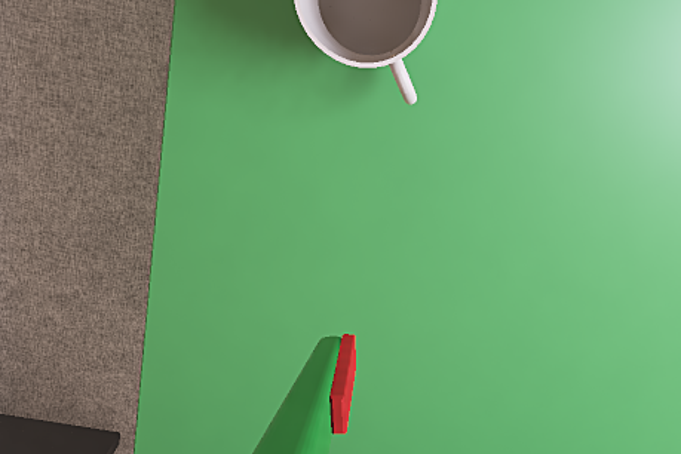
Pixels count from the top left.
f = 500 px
Prompt: Relative to the gripper, how far over to the left or right is the spot at <226, 37>, in cm? Round it. Reply in plain English.
Response: About 17 cm left.

Prompt: In the wrist camera, up or down from the end effector centerline, how far is the spot at <226, 37>, in cm? Round it. Reply in plain English.
Response: That's 5 cm up, gripper frame.

Prompt: how far do the fingers have to go forward to get to the spot at <226, 37>
(in cm) Round it. Reply in plain English.
Response: 37 cm from the fingertips.

